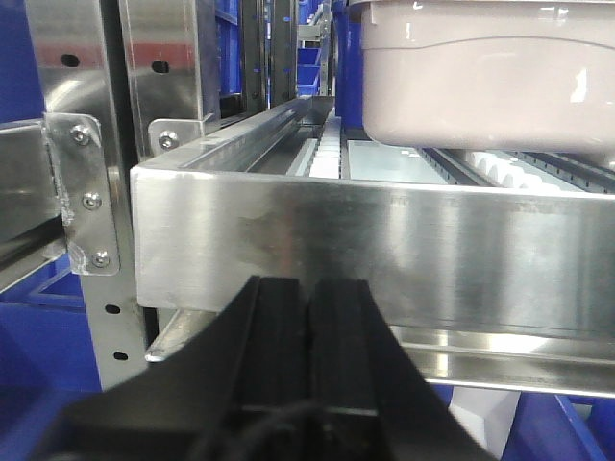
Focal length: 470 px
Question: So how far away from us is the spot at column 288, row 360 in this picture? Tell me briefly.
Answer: I'd say 8.0 centimeters.

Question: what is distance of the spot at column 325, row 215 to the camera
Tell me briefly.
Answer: It's about 21.5 centimeters away.

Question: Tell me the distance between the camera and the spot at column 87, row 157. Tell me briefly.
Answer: Around 33.7 centimeters.

